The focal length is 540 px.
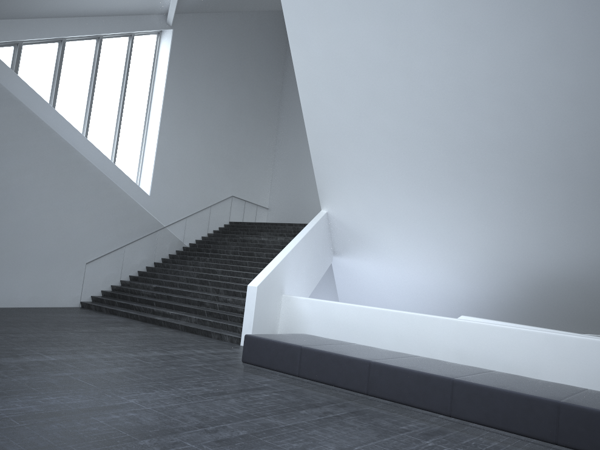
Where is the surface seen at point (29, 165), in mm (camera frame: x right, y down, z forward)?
(-6912, -1512, 13791)

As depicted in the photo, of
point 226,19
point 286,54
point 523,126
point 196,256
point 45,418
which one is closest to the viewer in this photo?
point 45,418

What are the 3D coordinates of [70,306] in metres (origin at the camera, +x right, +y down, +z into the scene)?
(-6.50, 2.31, 15.30)

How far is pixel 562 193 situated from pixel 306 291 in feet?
24.2

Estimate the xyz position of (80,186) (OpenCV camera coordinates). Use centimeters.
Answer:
(-625, -110, 1535)

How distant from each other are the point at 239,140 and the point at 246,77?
2.80 meters

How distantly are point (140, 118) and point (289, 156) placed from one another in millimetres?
8763

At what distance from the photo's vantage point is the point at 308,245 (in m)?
15.1

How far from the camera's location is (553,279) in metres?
12.3

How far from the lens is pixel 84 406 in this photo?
5491 millimetres

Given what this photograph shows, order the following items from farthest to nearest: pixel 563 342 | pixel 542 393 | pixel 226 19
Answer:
pixel 226 19 > pixel 563 342 > pixel 542 393

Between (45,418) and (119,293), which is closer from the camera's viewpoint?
(45,418)

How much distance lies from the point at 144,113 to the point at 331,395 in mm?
13975

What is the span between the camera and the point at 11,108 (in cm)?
1324

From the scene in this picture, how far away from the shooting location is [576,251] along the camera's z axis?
37.0 ft

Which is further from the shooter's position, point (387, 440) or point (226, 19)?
point (226, 19)

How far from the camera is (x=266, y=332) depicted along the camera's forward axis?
12137mm

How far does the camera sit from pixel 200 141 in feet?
67.3

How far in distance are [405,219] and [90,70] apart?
10.3 meters

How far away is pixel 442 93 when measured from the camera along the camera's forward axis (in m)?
10.8

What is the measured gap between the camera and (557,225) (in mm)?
11157

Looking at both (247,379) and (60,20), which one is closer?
(247,379)

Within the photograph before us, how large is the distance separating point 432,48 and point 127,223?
1113 cm
